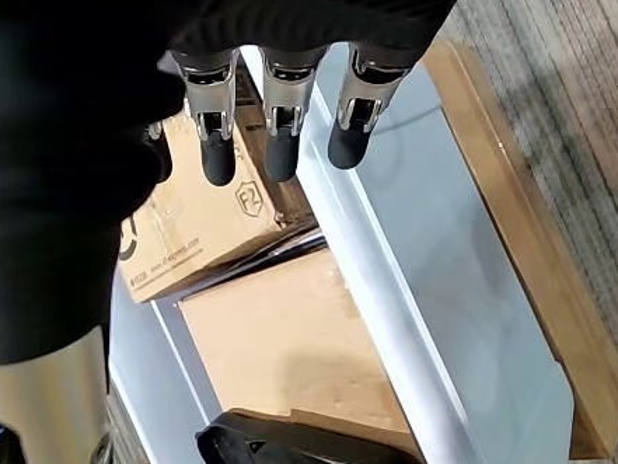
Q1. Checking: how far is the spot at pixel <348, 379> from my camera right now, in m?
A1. Approximately 0.347 m.

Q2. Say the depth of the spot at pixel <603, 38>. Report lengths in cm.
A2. Roughly 57.5 cm.

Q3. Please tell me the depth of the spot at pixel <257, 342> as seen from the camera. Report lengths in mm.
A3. 399 mm, roughly.

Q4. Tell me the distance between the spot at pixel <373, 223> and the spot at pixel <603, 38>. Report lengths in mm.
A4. Approximately 503 mm.

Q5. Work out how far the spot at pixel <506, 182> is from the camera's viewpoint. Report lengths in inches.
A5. Around 22.3 in.

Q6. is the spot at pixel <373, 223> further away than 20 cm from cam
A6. Yes.

